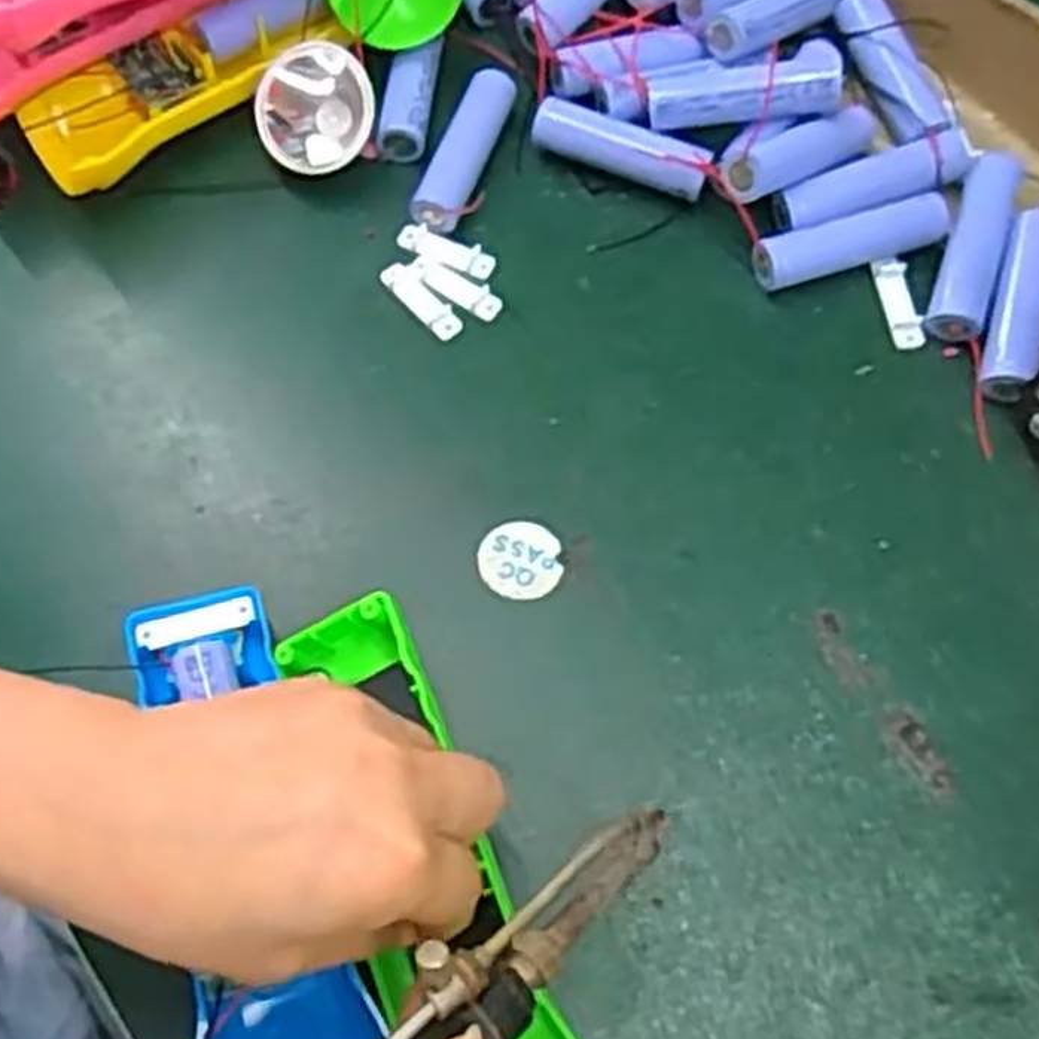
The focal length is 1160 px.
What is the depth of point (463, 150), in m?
0.425
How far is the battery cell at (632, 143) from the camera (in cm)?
42.7
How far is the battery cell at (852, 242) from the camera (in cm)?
40.9
